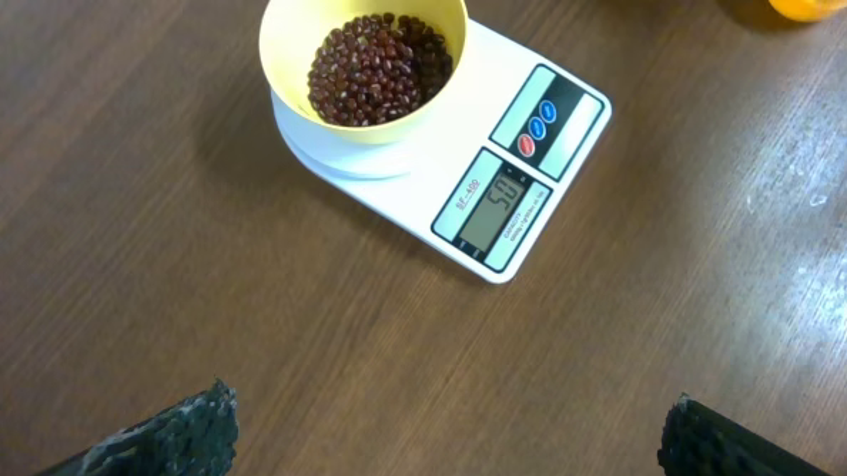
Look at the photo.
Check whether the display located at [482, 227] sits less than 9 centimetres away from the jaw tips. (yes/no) no
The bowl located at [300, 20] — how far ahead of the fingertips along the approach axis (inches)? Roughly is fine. 10 inches
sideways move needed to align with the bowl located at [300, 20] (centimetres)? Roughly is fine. left by 10 centimetres
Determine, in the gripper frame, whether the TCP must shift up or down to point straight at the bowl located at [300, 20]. up
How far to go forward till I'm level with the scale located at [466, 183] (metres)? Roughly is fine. 0.22 metres
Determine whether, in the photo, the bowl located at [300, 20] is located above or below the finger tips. above
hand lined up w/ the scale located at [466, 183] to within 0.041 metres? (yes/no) yes
